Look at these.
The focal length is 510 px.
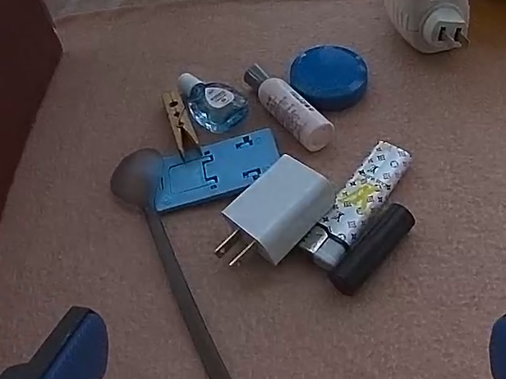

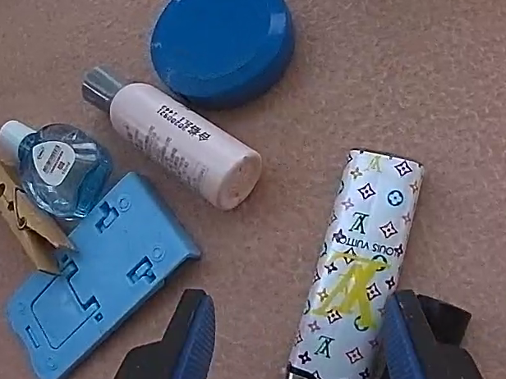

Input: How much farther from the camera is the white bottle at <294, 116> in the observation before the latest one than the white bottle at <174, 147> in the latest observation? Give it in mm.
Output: 143 millimetres
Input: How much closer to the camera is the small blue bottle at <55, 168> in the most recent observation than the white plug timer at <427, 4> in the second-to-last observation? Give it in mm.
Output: 156 millimetres
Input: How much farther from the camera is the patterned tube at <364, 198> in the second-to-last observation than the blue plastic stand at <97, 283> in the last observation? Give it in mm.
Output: 109 millimetres
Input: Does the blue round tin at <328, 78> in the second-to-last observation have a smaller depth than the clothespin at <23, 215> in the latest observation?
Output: no
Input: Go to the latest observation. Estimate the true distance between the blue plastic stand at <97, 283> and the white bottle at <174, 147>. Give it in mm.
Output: approximately 53 millimetres
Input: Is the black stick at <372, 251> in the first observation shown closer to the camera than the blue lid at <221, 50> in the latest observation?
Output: no
